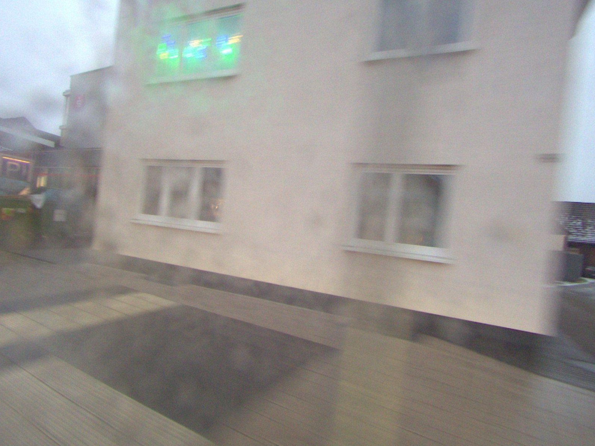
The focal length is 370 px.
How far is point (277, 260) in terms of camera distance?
6.06 meters

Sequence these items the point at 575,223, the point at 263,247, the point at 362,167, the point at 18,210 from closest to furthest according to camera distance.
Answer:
the point at 575,223, the point at 362,167, the point at 263,247, the point at 18,210

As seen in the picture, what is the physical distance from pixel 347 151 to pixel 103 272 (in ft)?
17.4

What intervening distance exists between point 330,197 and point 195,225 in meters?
2.69

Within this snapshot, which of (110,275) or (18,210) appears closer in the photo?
(110,275)

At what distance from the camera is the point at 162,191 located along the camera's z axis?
7.51 m

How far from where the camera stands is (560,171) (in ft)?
15.2

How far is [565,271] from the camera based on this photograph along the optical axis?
178 inches

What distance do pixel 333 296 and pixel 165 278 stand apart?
11.2 ft

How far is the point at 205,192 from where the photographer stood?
23.3 feet

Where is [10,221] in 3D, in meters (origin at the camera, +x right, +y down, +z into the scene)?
(-7.82, -0.04, 9.56)

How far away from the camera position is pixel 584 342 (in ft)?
24.6

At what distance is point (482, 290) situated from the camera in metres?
4.86

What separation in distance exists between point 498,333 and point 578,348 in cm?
355

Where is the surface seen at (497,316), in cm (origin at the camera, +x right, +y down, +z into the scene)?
(253, 114, 479)

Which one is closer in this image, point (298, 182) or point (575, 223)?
point (575, 223)

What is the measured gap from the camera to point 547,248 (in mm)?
4647

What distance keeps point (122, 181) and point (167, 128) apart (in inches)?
60.4

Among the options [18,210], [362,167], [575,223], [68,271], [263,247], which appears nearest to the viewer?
[575,223]

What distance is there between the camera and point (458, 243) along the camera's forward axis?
16.4 ft

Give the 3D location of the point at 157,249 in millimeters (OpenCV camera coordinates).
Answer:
(-2779, 512, 7103)

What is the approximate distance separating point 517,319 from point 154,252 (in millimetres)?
6096

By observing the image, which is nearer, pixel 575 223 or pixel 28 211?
pixel 575 223
